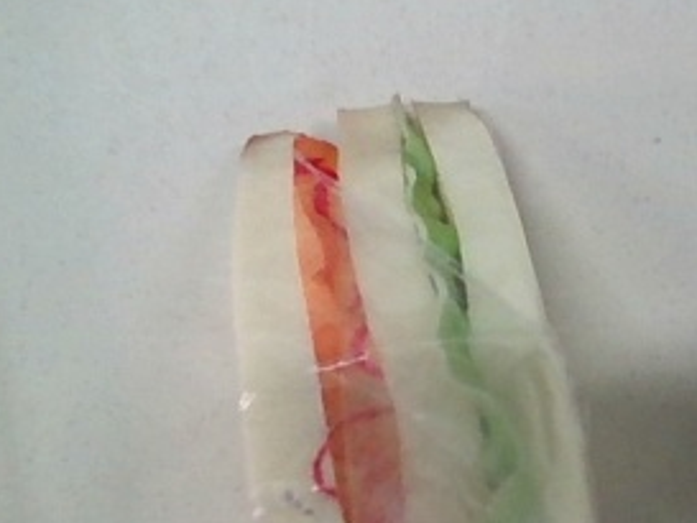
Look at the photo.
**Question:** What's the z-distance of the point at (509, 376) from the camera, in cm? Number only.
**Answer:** 13.8

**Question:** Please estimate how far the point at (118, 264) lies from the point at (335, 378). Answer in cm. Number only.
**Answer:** 8.1

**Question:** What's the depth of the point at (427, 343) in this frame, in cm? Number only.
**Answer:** 14.1

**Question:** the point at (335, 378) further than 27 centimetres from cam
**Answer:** No.

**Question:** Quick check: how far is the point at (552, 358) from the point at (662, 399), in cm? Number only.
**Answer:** 6.0

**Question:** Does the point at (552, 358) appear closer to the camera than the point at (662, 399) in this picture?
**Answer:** Yes.

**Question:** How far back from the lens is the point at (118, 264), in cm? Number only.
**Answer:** 20.7

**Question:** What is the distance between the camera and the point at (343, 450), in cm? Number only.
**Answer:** 13.5

